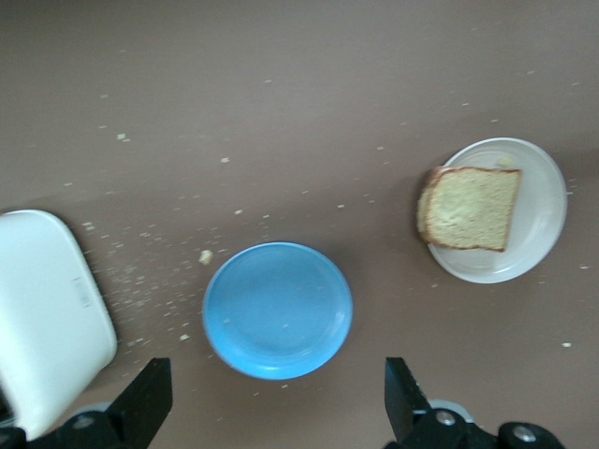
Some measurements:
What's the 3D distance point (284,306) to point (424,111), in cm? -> 32.2 centimeters
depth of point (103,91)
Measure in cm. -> 44.0 centimeters
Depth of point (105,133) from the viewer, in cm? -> 44.9 centimeters
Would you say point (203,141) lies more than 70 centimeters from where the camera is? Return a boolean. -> false
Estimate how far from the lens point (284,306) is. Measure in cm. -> 50.5 centimeters
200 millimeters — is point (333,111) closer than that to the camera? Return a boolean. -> false
